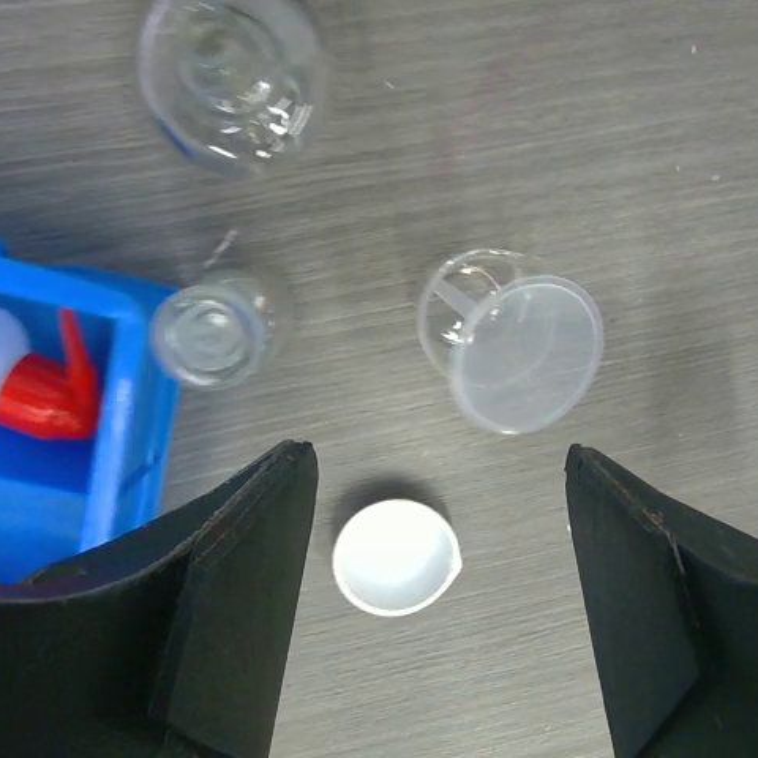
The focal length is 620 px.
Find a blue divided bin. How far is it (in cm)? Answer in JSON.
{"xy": [32, 504], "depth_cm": 31.1}
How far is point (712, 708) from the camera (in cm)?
7.0
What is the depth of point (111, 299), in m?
0.220
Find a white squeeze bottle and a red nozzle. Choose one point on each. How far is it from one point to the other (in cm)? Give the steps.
White squeeze bottle: pixel (0, 382), depth ≈ 25.7 cm
Red nozzle: pixel (49, 401), depth ≈ 26.2 cm
Difference across the image ≈ 1.9 cm
Depth difference = 26.2 - 25.7 = 0.5 cm
Total distance = √(difference across the image² + depth difference²) = √(1.9² + 0.5²) = 2.0 cm
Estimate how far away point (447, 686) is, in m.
0.368
